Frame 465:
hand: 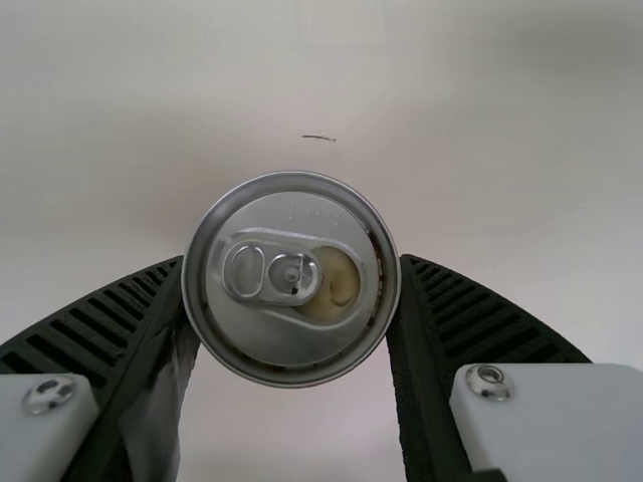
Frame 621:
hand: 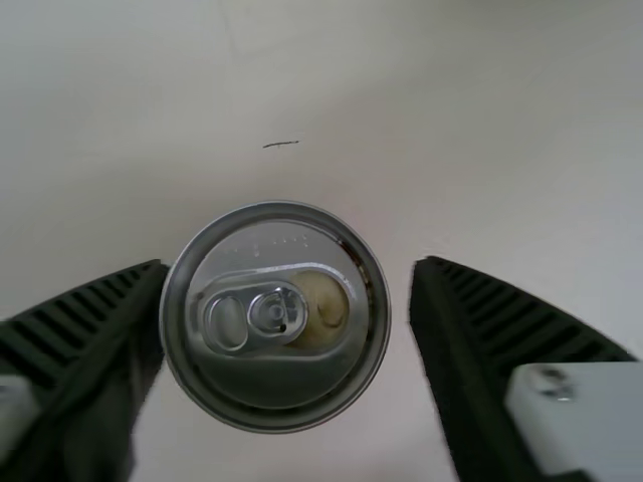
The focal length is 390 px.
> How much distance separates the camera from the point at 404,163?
263 millimetres
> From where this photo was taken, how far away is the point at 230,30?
271 millimetres
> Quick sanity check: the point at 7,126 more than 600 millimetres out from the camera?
no
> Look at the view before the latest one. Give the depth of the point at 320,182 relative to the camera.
113 millimetres
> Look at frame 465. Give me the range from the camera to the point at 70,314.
90 millimetres
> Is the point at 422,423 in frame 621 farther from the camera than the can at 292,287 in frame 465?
yes
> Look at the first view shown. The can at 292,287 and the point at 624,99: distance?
324 millimetres
